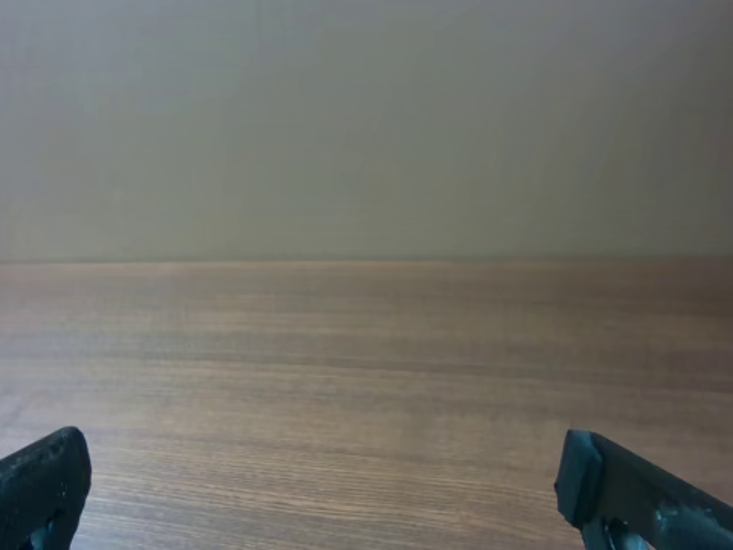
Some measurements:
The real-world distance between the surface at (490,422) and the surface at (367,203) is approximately 13.1 in.
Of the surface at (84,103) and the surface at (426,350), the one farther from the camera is the surface at (84,103).
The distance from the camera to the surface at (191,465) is 13.4 in.
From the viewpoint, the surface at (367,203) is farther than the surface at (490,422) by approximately 10.0 in.
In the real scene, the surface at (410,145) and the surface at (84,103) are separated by 16.3 in, point to point.
